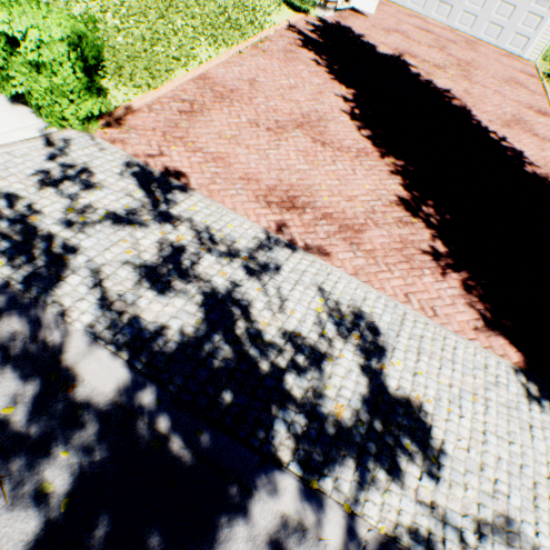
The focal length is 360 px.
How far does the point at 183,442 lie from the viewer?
12.2ft

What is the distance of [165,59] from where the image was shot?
9348 mm

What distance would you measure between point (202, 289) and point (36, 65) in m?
4.68

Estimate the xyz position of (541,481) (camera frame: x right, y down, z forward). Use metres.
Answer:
(3.34, 2.59, 4.28)

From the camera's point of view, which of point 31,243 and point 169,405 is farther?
point 31,243

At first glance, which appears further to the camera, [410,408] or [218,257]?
[218,257]

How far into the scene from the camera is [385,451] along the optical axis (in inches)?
161

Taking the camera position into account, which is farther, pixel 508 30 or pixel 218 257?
pixel 508 30

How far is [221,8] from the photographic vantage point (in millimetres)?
11827

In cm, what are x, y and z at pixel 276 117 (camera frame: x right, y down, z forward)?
(5, -384, 872)

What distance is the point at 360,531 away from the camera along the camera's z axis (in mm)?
3512

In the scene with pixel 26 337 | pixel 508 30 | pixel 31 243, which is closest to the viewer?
pixel 26 337

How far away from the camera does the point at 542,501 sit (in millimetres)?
4115

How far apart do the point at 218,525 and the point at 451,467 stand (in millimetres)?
2773

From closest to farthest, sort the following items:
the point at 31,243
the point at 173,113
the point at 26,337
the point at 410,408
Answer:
the point at 26,337 → the point at 410,408 → the point at 31,243 → the point at 173,113

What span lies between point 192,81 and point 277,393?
26.4ft

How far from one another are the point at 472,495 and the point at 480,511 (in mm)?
166

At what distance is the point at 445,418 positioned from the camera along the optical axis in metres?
4.56

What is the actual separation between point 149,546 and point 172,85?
29.1 ft

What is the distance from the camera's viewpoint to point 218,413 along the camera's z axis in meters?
3.97

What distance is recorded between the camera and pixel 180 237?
562 cm

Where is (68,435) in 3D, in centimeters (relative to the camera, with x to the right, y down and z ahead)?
(-201, 156, 353)

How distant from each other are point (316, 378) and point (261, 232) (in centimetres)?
282
